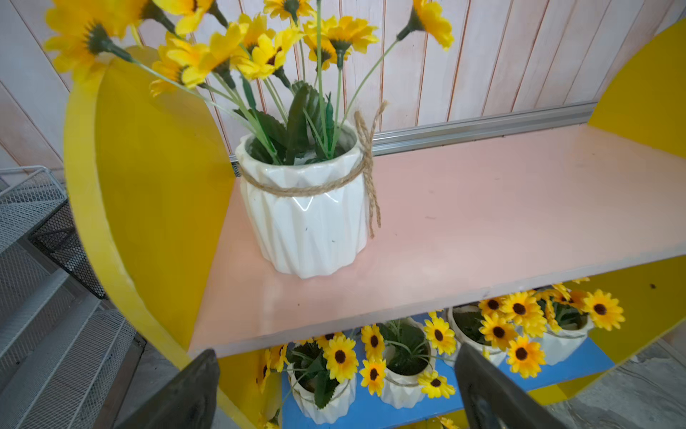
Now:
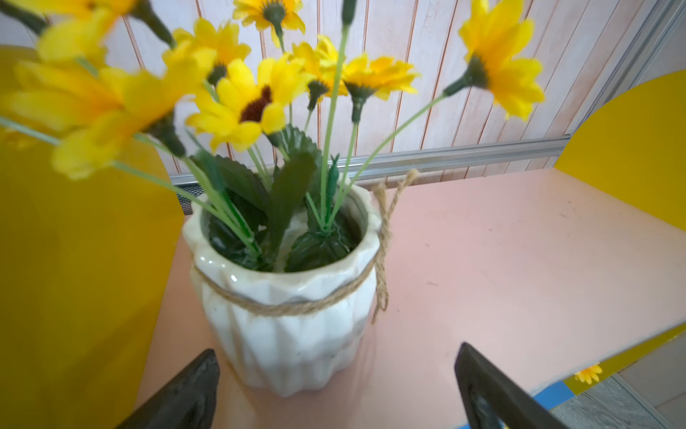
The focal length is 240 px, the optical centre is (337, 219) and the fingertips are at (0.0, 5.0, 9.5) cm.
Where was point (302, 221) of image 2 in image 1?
[312, 153]
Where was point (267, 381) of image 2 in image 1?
[290, 262]
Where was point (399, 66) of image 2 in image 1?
[358, 21]
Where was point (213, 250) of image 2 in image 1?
[252, 158]
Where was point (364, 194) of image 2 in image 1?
[355, 126]
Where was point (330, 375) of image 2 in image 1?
[335, 265]
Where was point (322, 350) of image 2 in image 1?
[324, 232]
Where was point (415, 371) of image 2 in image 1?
[403, 271]
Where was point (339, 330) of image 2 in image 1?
[335, 216]
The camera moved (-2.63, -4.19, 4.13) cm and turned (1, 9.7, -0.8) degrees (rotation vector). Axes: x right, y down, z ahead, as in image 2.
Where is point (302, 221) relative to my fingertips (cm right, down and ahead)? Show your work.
In image 1: (312, 153)
Lens distortion: small
Without the rotation = (312, 153) rotated by (-1, -9.7, 0.8) degrees = (271, 155)
Disparity in y = 155 - 221 = -66 px
Pixels from centre = 155 - 219 = -64 px
Depth = (focal length * move down - pixels from centre * move ahead) / disparity = (240 * (-4.19) - (-64) * 4.13) / (-66) = (-1005.6 - (-264.32)) / (-66) = -741.28 / (-66) = 11.2 cm
Right of the camera = (x - centre x) * depth / focal length = (302 - 337) * 11.2 / 240 = -1.6 cm
Down from the camera = (y - centre y) * depth / focal length = (221 - 219) * 11.2 / 240 = 0.1 cm
From the fingertips = (right, down, depth) - fingertips = (-1.6, 0.1, 11.2) - (0.0, 5.0, 9.5) = (-1.6, -4.9, 1.7) cm
Between the fingers? no
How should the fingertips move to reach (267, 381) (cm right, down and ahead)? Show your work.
In image 1: (290, 262)
Lens distortion: small
Without the rotation = (290, 262) rotated by (-1, -9.7, 0.8) degrees = (245, 268)
Disparity in y = 268 - 381 = -113 px
Pixels from centre = 268 - 219 = 49 px
Depth = (focal length * move down - pixels from centre * move ahead) / disparity = (240 * (-4.19) - 49 * 4.13) / (-113) = (-1005.6 - 202.37) / (-113) = -1207.97 / (-113) = 10.7 cm
Right of the camera ~ -3.1 cm
Down from the camera ~ 6.8 cm
From the fingertips = (right, down, depth) - fingertips = (-3.1, 6.8, 10.7) - (0.0, 5.0, 9.5) = (-3.1, 1.8, 1.2) cm
Between the fingers? no
